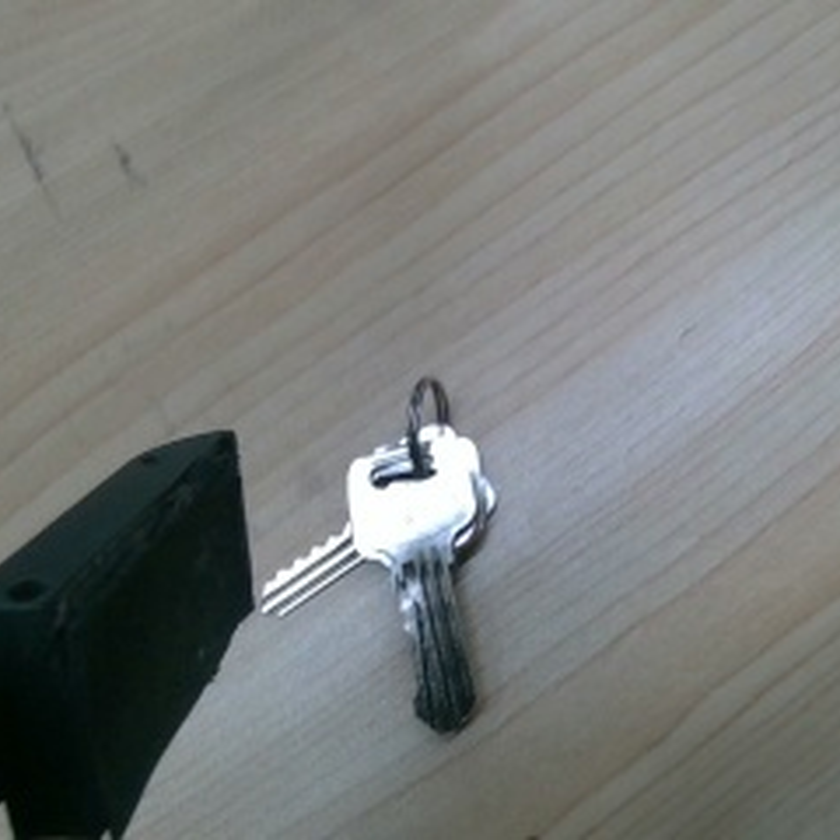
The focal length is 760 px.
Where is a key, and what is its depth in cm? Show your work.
Location: (414, 516)
Endpoints: (413, 479), (432, 726)
Span in the image = sqrt((432 - 413)^2 + (726 - 479)^2) = 248 px
Real span: about 4.8 cm
Depth = focal length * real span / span in the image = 760 * 4.8 / 248 = 14.7 cm
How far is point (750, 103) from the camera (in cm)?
17.6
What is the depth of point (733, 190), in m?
0.170
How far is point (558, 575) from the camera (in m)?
0.150
